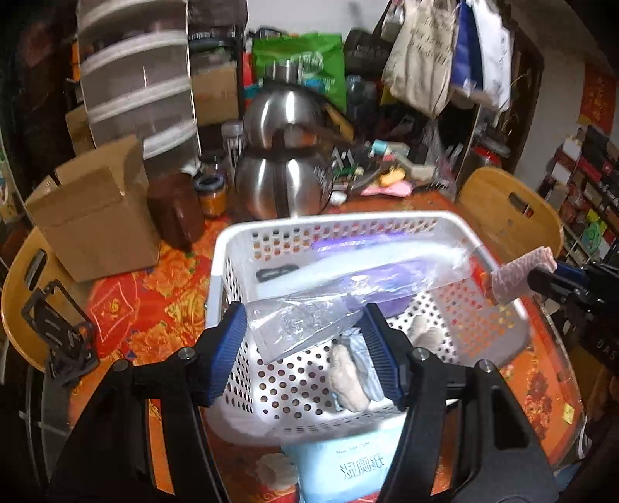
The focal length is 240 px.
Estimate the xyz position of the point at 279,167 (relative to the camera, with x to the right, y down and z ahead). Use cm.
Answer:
(-3.4, -11.0, 32.7)

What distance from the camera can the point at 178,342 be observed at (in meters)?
0.268

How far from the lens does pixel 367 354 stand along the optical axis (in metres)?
0.193

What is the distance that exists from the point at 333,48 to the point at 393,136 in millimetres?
446

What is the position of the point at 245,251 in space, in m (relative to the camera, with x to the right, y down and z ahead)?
(-0.064, 0.007, 0.259)

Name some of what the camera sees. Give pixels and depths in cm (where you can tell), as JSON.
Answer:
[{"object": "pale blue garment", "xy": [360, 348]}, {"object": "purple pack", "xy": [391, 286], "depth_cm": 21.9}, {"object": "clear plastic bag", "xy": [310, 317]}, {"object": "pale blue wet-wipe pack", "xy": [348, 464]}, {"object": "cardboard box", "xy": [96, 217]}, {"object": "white perforated basket", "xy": [247, 240], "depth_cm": 25.5}]

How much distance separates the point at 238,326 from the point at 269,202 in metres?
0.260

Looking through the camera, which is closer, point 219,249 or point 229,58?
point 219,249

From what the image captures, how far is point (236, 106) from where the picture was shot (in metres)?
0.726

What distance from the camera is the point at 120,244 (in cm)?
29.5

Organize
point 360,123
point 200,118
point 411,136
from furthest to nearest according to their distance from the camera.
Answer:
1. point 360,123
2. point 411,136
3. point 200,118

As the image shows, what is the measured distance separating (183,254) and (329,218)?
0.883 ft

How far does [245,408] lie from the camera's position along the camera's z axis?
176 millimetres

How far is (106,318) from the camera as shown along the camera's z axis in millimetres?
272

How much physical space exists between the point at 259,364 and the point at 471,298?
0.277 meters

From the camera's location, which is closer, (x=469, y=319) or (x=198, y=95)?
(x=469, y=319)

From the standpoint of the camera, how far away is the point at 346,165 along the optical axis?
1.657 feet

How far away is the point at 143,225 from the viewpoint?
0.307m
